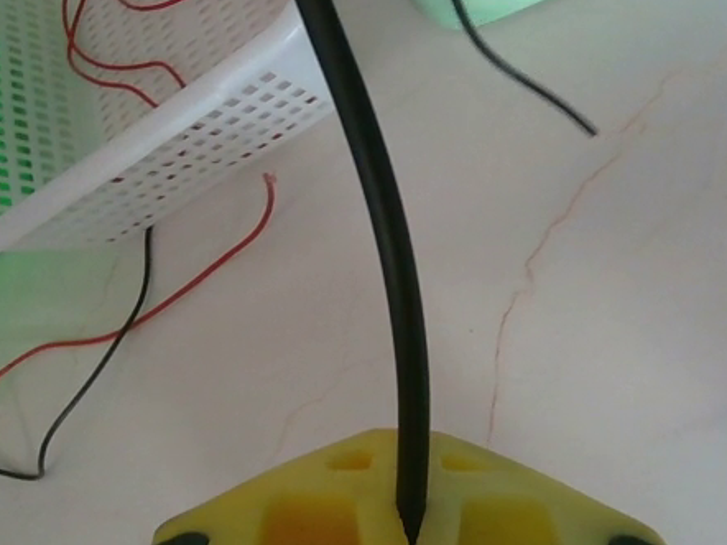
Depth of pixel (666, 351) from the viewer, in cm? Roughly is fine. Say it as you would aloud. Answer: twenty-five centimetres
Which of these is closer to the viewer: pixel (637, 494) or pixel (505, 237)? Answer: pixel (637, 494)
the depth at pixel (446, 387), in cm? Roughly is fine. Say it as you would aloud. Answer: twenty-nine centimetres
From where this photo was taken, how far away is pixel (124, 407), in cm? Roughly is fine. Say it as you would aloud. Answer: thirty-eight centimetres
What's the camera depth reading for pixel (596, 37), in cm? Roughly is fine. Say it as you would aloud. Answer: twenty-nine centimetres
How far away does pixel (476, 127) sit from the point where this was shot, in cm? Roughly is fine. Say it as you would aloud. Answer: thirty-one centimetres
